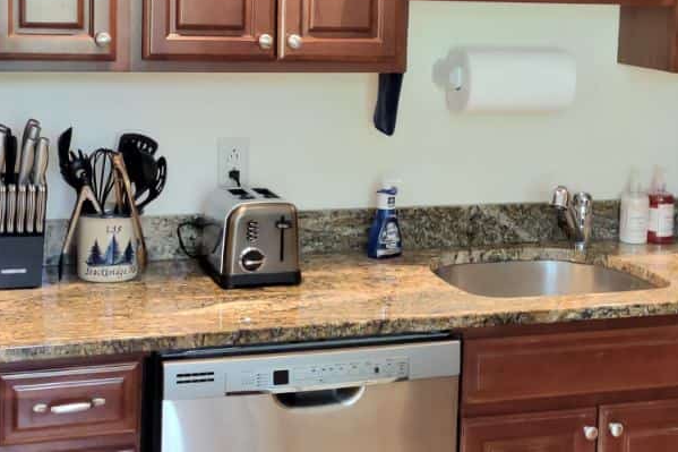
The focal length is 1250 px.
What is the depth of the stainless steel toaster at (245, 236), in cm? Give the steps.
Edge pixels: (251, 186), (251, 287)
Actual size ≈ 21.4 cm
Size in pixels = 287 - 186 = 101 px
Depth = focal length · actual size / size in pixels = 1250 · 21.4 / 101 = 264.9 cm
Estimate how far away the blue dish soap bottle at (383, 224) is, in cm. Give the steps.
Edge pixels: (384, 180), (384, 259)
Actual size ≈ 18.7 cm
Size in pixels = 259 - 180 = 79 px
Depth = focal length · actual size / size in pixels = 1250 · 18.7 / 79 = 295.9 cm
